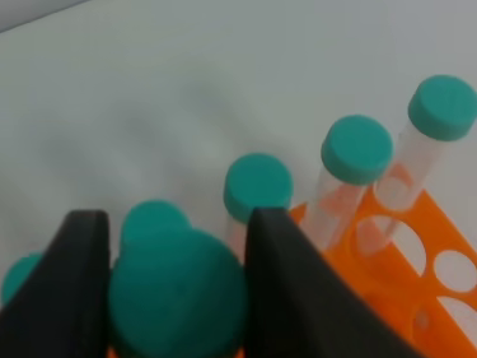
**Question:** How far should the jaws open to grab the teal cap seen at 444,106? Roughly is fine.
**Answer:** 2 cm.

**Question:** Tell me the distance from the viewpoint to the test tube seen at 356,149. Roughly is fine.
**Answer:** 25 cm.

